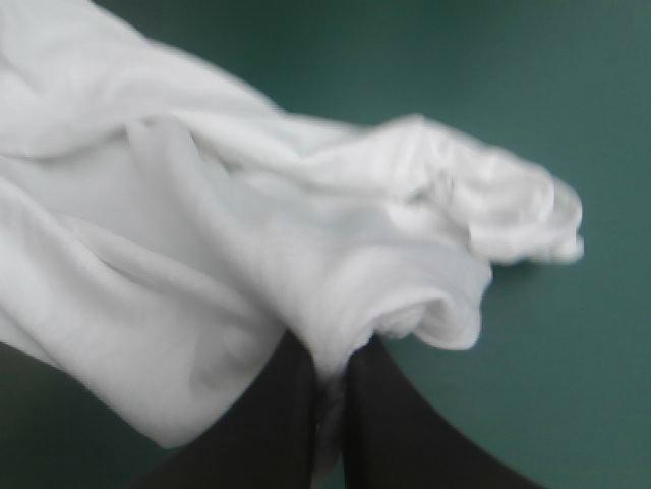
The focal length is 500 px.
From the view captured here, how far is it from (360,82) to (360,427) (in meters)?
0.35

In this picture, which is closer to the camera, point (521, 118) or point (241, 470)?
point (241, 470)

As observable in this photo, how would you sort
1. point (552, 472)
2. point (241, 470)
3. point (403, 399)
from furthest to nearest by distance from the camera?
point (552, 472) → point (403, 399) → point (241, 470)

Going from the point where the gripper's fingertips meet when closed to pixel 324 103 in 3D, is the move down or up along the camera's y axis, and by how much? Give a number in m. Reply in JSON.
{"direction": "up", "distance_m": 0.123}

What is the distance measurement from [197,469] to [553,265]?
0.35 meters

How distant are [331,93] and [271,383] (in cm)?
32.9

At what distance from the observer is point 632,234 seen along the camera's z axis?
1.196 feet

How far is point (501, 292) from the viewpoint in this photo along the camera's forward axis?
0.35 metres

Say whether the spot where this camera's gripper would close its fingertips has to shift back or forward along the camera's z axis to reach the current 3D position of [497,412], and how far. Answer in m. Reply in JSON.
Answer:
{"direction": "forward", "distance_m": 0.216}

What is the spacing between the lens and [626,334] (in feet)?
1.14

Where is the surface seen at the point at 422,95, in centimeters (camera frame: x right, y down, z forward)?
(7.6, -9.7, 38.9)

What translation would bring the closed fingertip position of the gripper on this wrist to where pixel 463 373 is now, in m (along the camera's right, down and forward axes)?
(0.093, 0.072, 0.222)

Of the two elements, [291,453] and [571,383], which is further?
[571,383]

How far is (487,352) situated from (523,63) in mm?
222

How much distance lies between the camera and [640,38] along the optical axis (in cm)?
39.7

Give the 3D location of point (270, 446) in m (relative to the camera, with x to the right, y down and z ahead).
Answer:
(-0.007, 0.030, 0.068)

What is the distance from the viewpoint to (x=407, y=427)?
0.245ft

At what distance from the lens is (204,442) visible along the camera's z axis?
0.226 ft

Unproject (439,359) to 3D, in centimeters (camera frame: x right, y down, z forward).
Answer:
(7.9, 9.5, 34.6)

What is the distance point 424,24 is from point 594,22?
133 millimetres

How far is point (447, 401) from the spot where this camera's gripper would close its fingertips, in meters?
0.25

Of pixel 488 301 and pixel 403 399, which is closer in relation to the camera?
pixel 403 399

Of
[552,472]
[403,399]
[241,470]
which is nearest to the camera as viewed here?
[241,470]

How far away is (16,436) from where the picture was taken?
33.8 centimetres

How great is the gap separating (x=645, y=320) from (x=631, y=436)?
78mm

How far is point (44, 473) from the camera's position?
13.06 inches

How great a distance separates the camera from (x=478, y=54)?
39.6 cm
